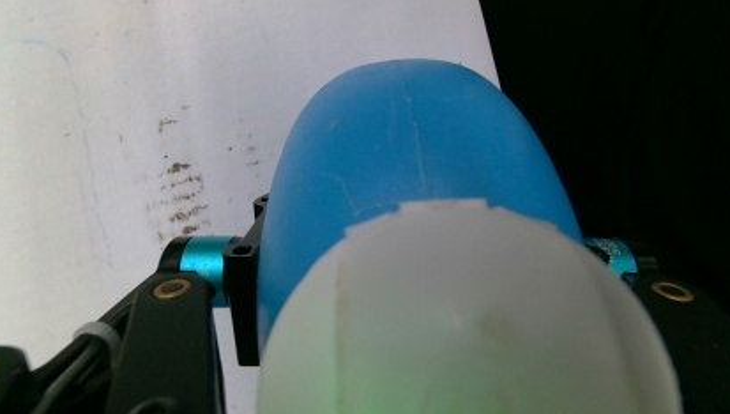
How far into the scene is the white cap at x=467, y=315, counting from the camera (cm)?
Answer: 6.1cm
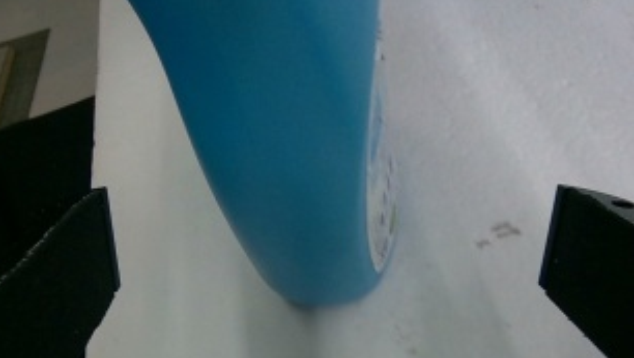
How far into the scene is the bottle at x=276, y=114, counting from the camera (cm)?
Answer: 8.6cm
